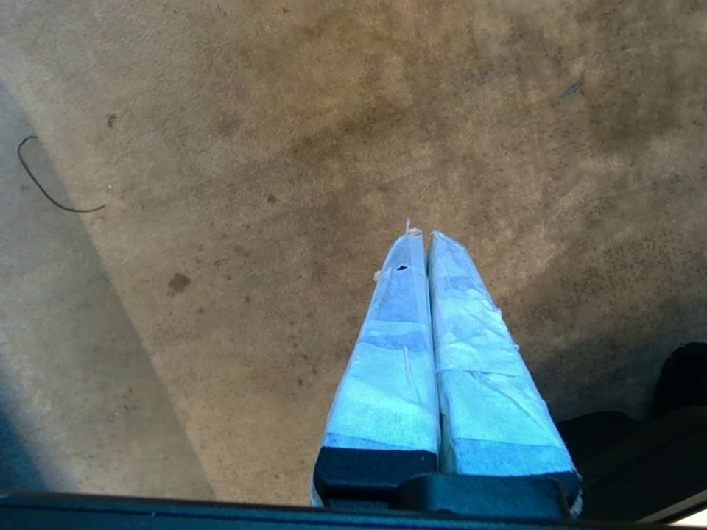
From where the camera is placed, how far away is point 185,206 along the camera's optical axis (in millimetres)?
507

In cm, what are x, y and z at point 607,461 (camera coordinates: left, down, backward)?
(-19.3, 14.9, -34.8)

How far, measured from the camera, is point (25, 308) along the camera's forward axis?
21.67 inches

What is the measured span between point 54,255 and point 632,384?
25.75 inches

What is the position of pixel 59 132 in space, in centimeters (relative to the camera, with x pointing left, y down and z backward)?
(29.9, -13.4, -49.9)

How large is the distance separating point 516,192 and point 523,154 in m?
0.04

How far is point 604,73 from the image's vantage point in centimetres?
44.5

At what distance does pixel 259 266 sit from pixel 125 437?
274 millimetres

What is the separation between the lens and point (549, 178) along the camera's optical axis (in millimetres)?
472

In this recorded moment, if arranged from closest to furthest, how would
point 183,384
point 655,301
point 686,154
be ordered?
point 686,154 → point 655,301 → point 183,384

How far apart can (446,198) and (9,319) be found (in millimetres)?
507

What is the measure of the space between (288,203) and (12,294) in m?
0.33

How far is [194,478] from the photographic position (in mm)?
584

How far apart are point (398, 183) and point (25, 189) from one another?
15.42 inches

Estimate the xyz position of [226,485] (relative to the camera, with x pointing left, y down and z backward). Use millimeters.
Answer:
(155, 269, -583)

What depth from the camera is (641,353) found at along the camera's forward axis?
19.92 inches

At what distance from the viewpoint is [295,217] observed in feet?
1.65

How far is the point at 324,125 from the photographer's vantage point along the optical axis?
47.8cm

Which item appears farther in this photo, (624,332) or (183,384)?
(183,384)

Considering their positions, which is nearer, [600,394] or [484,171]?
[484,171]

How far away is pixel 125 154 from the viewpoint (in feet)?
1.64

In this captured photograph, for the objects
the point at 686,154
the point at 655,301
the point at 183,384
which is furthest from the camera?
the point at 183,384

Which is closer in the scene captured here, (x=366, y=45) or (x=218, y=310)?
(x=366, y=45)
